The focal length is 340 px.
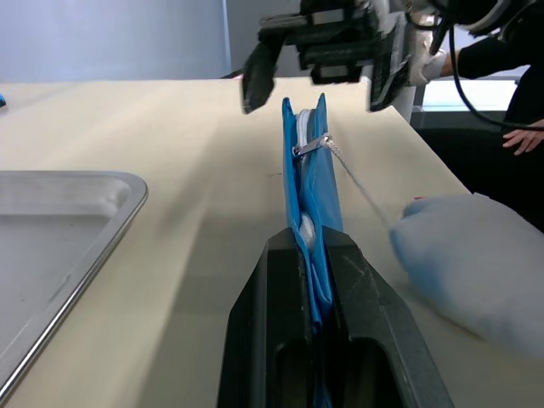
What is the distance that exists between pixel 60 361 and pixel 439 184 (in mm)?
280

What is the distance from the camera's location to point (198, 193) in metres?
0.27

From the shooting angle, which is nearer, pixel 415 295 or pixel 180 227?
pixel 415 295

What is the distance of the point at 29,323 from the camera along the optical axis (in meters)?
0.14

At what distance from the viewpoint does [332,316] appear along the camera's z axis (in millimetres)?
63

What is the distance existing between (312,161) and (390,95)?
0.329ft

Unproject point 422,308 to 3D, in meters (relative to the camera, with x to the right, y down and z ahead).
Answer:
(0.071, 0.050, 0.159)

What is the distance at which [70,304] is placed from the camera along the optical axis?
156 mm

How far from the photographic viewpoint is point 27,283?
0.633 feet

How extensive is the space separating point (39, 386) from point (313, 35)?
0.24m

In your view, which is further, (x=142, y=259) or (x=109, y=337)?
(x=142, y=259)

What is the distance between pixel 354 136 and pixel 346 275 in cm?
33.5

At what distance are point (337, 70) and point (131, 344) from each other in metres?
0.21

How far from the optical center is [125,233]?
0.23m

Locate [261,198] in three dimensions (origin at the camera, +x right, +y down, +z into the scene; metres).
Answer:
(-0.010, -0.005, 0.261)

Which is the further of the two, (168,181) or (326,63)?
(168,181)

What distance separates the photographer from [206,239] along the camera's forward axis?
8.60 inches

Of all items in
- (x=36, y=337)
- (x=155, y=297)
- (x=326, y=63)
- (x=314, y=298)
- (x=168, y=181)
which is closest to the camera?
(x=314, y=298)

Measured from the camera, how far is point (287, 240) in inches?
3.04

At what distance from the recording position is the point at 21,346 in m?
0.14

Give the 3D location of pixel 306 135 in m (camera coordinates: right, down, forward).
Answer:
(0.012, -0.026, 0.126)

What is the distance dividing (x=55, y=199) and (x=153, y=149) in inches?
4.83

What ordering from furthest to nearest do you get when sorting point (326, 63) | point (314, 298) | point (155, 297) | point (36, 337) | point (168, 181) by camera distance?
point (168, 181) → point (326, 63) → point (155, 297) → point (36, 337) → point (314, 298)
